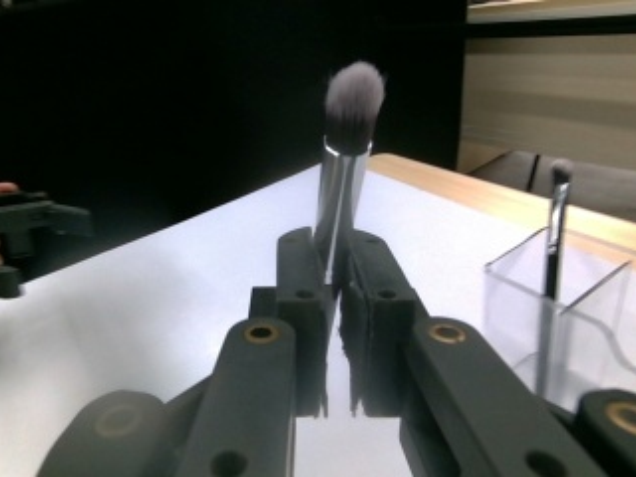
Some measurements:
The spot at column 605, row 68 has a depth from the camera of 1290 mm.
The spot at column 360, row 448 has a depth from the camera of 265 mm.
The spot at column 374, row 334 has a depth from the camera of 77 mm.
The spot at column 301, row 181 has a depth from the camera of 628 mm.
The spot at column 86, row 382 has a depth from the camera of 346 mm.
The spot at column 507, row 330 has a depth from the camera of 239 mm.
